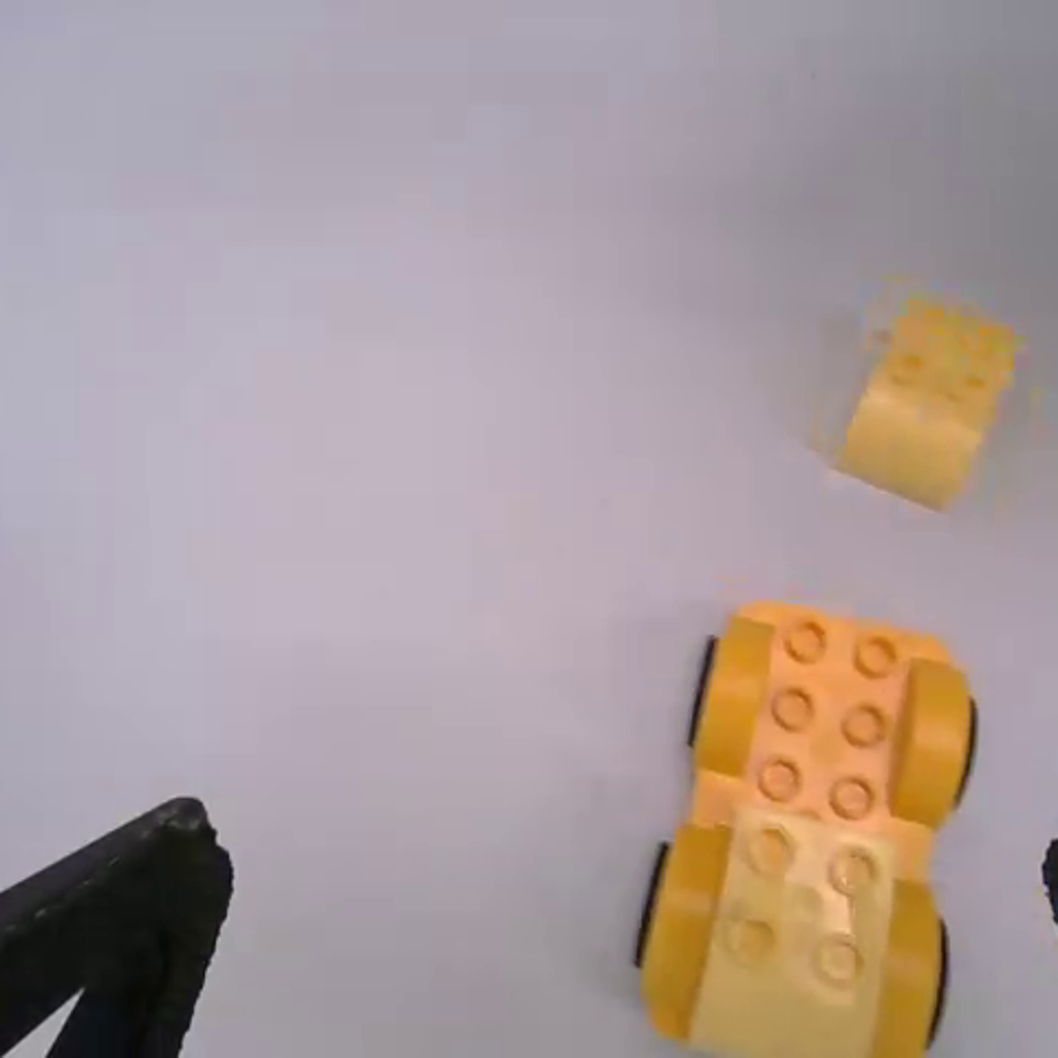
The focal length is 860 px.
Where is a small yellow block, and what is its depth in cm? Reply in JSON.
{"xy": [924, 417], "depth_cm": 21.2}
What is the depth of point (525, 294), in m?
0.264
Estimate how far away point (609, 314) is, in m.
0.258
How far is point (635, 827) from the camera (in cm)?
20.5
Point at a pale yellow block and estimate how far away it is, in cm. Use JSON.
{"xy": [792, 979], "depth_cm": 15.6}
